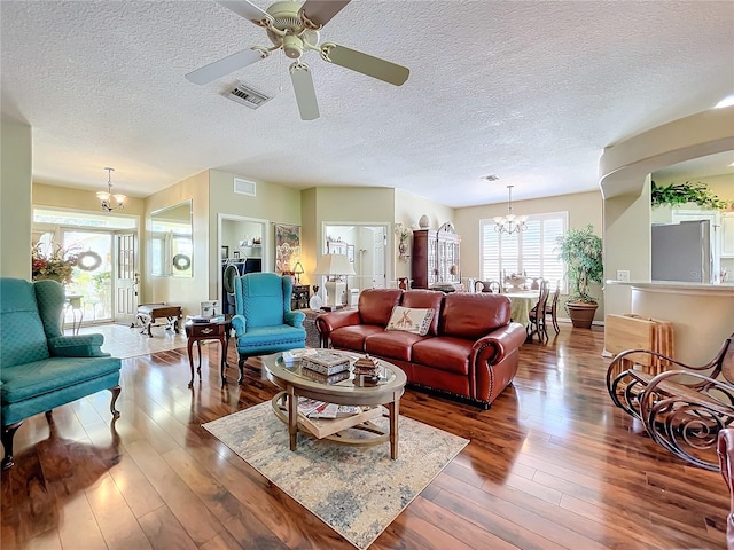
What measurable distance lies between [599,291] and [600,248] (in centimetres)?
99

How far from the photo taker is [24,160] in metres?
3.58

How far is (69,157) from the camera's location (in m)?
4.68

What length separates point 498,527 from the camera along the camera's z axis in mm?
1513

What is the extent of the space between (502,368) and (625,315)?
5.47 ft

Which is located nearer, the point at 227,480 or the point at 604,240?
the point at 227,480

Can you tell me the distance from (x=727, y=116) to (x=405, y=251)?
15.6 ft

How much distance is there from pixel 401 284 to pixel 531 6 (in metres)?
4.78

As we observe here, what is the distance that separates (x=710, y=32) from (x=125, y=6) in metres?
3.89

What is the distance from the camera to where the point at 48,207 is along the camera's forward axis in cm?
606

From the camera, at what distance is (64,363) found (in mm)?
2398

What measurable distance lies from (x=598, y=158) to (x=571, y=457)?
4560 mm

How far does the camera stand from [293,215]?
22.0 feet

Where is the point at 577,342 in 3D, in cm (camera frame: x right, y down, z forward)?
(346, 110, 527)

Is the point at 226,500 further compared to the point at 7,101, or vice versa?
the point at 7,101

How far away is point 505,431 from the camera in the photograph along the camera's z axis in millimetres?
2404

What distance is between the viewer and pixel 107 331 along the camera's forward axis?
622cm

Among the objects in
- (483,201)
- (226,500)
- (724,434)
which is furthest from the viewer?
(483,201)

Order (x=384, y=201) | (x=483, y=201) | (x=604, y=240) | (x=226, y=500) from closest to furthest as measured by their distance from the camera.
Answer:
(x=226, y=500), (x=604, y=240), (x=384, y=201), (x=483, y=201)

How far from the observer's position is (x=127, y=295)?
7.29 m

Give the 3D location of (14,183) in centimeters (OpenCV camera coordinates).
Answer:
(-384, -99, 349)

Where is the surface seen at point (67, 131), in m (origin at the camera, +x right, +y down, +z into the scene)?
(-3.58, -1.72, 3.82)

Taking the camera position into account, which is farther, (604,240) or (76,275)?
(76,275)
